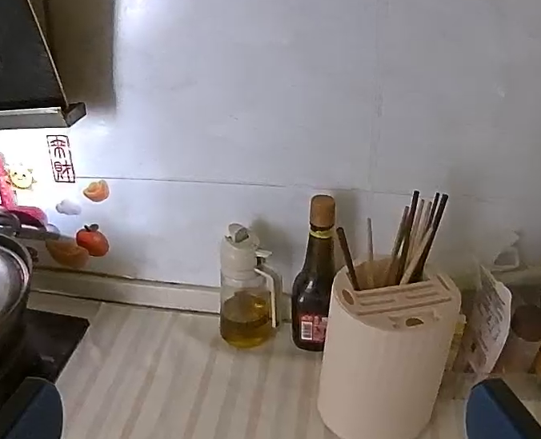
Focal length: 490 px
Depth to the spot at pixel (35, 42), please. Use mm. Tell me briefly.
I'd estimate 477mm.
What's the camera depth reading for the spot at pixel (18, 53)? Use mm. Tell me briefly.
I'd estimate 488mm.
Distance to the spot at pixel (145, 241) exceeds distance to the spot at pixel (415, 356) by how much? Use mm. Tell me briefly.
Just about 257mm.
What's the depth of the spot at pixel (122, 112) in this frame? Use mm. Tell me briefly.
621mm, roughly.
